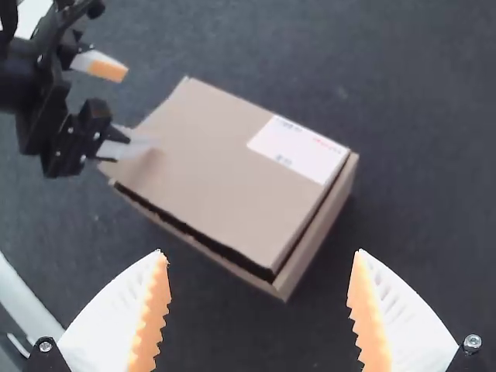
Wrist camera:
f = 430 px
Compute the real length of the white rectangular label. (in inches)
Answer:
2.8 inches, roughly.
